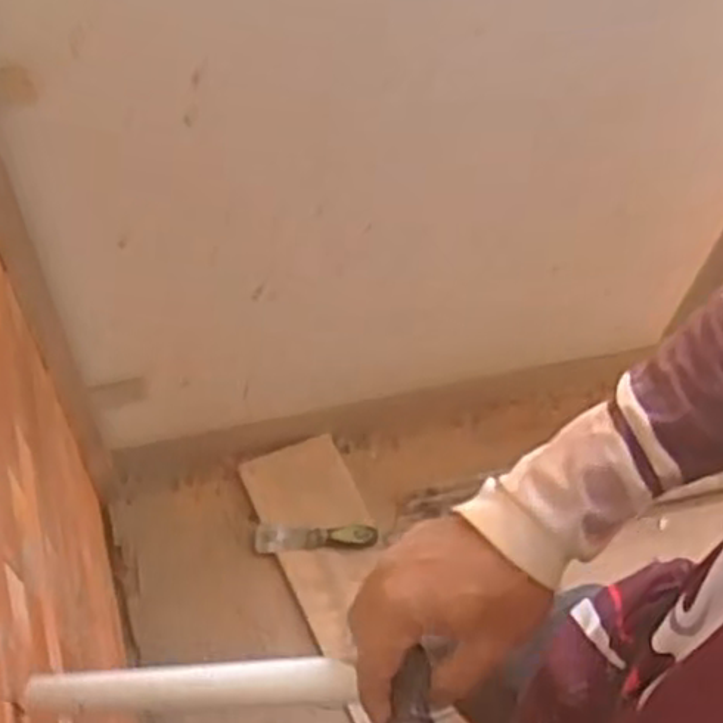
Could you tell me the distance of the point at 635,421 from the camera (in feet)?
1.540

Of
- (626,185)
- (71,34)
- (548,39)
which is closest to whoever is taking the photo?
(71,34)

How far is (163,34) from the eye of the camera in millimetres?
911

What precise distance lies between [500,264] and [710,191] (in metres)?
0.282

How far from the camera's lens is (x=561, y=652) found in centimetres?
59.4

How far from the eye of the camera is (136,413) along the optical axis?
1.347 m

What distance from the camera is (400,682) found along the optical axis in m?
0.498

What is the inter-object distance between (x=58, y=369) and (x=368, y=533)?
1.729 ft

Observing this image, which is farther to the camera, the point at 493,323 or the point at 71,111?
the point at 493,323

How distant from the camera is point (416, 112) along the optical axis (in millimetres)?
1081

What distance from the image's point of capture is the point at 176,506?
4.859 feet

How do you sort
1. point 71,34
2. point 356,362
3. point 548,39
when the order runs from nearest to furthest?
point 71,34 → point 548,39 → point 356,362

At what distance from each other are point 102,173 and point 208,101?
0.127 meters

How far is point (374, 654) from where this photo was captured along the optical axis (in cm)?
48.3

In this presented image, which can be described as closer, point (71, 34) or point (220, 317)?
point (71, 34)

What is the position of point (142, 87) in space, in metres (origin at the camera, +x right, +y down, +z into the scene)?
(-0.201, -0.241, 0.942)

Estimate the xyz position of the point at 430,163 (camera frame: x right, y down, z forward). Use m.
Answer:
(0.073, -0.209, 1.140)

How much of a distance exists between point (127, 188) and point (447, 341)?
582mm

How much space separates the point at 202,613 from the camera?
1438mm

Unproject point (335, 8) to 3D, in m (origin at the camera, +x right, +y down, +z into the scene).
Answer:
(-0.026, -0.312, 0.963)

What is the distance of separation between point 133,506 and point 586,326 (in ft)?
2.444

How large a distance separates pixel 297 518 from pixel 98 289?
0.545 metres
